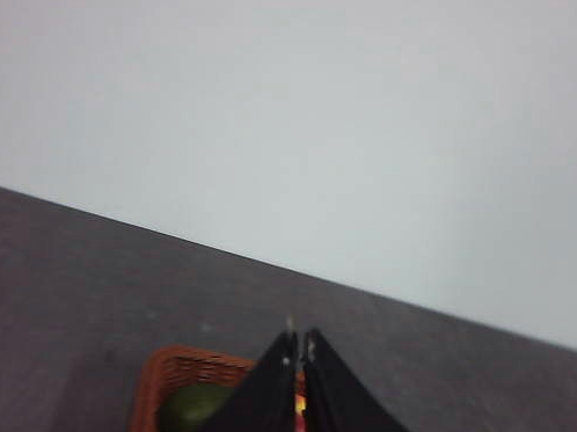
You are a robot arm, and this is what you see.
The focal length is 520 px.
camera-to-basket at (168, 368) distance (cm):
46.8
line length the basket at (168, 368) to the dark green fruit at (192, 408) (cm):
5.4
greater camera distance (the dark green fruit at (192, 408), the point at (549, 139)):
point at (549, 139)
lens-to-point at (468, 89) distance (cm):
73.4
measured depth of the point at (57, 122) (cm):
70.9
